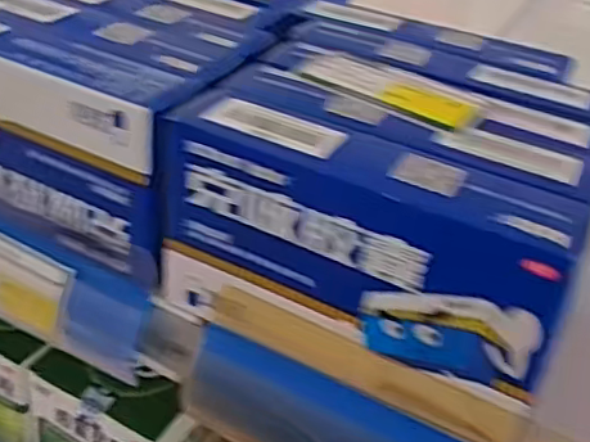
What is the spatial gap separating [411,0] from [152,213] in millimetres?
594

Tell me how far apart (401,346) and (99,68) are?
150mm

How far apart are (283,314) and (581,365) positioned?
0.114m

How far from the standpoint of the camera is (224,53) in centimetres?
30.5

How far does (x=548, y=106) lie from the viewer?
0.288 meters

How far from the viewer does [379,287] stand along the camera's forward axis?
242 millimetres

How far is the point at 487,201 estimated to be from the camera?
0.224 m

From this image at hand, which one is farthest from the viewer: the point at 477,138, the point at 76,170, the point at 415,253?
the point at 76,170

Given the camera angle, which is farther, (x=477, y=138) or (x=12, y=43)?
(x=12, y=43)

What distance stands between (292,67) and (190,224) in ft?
0.253

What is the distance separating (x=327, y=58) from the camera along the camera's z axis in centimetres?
30.4

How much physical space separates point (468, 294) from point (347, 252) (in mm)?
40

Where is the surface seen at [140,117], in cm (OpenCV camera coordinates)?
(-5.5, -3.7, 26.0)

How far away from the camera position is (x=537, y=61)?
330 millimetres

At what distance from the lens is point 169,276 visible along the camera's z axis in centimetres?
28.8

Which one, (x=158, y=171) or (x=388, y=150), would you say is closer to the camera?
(x=388, y=150)

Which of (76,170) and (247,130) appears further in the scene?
(76,170)

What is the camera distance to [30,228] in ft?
1.032

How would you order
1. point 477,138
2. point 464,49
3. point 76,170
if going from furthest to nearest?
point 464,49 → point 76,170 → point 477,138

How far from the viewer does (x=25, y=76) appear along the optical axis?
277mm

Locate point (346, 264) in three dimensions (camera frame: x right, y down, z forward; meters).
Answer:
(0.017, 0.014, 0.243)

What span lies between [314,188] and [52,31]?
14.8cm

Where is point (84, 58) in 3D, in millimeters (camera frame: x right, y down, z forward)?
(-83, -64, 286)
